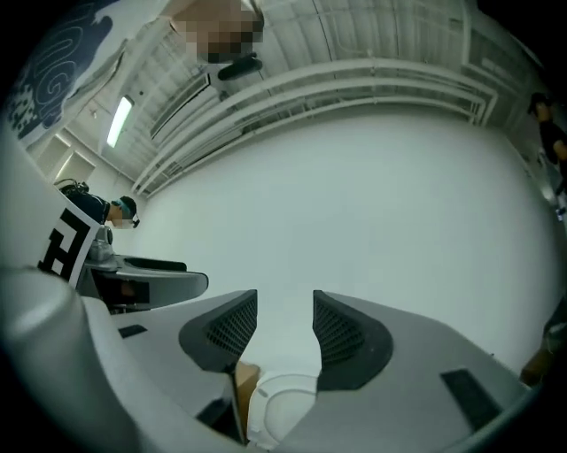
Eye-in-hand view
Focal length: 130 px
From the lens, point column 184, row 208 is about 136.2 centimetres away.
Ranking point column 177, row 225 and point column 353, row 185 by depth, the farther comes out as point column 177, row 225.
Between point column 333, row 110 and point column 299, row 167, the greater distance from the camera belongs to point column 333, row 110.
Checking point column 313, row 217 against point column 204, row 202, the farther from the camera turns out to be point column 204, row 202.
Between point column 333, row 110 and point column 184, row 208, the distance is 200.8 centimetres.
